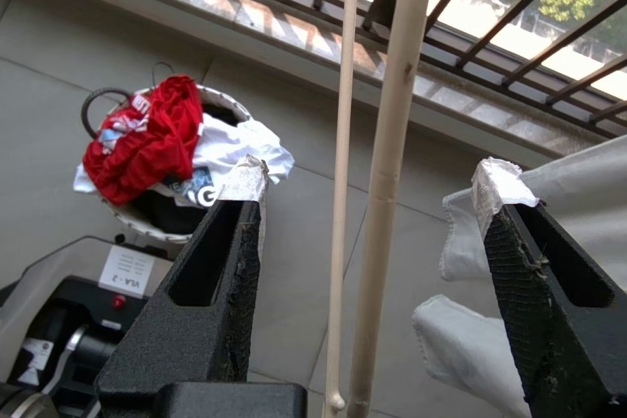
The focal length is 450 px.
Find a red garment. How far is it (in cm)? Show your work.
Pixel: (154, 149)
Edges: (90, 177), (202, 114)
Size in pixels = sqrt((202 - 90)**2 + (177 - 114)**2) = 129 px
Physical size ~ 25.7 cm
Distance from the camera = focal length * physical size / size in pixels = 450 * 25.7 / 129 = 89.7 cm
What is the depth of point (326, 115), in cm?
135.3
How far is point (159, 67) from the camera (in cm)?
131.4
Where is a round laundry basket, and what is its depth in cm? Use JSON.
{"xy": [223, 108], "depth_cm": 102.6}
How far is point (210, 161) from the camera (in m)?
0.948
